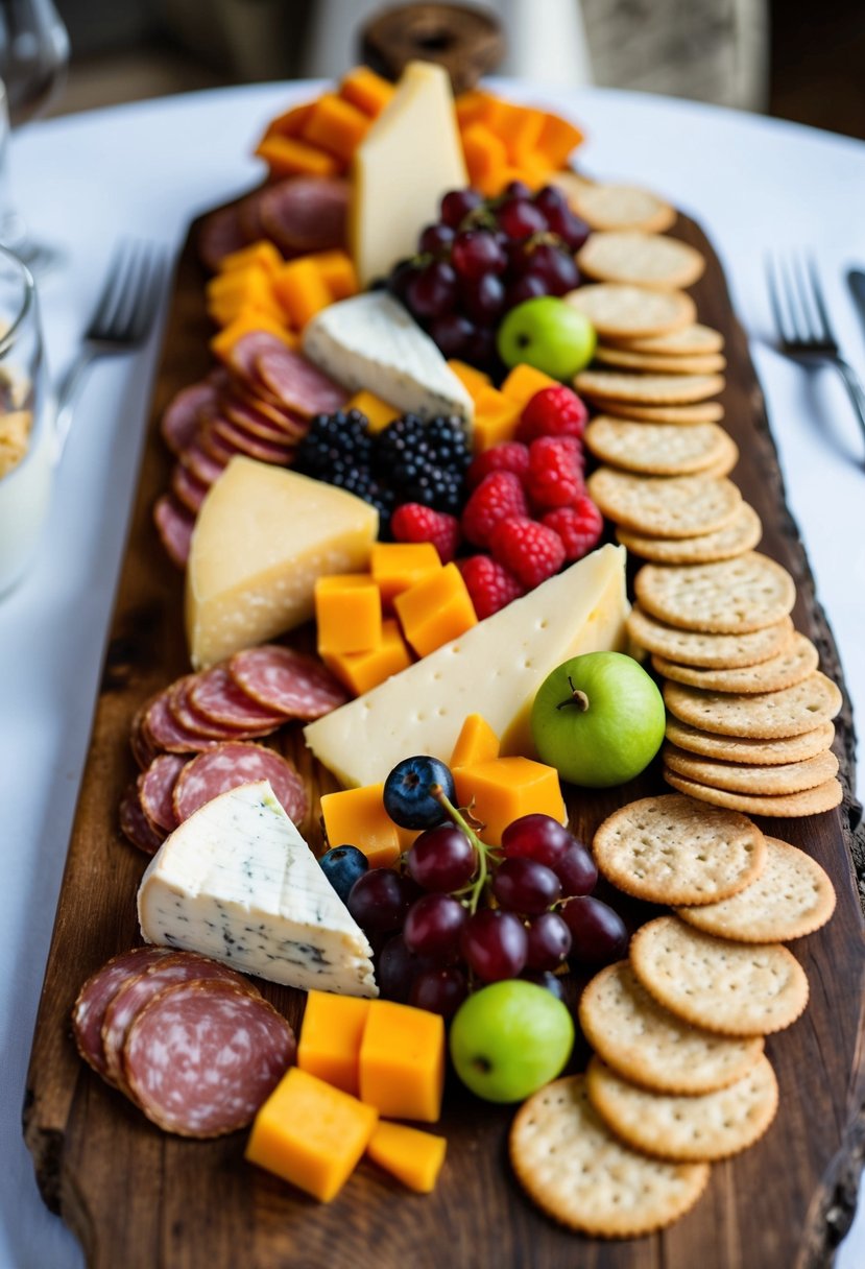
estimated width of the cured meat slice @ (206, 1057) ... 2 inches
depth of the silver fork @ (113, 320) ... 39 inches
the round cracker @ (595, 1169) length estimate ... 2 inches
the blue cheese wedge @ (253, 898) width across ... 2 inches
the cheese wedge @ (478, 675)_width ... 2 inches
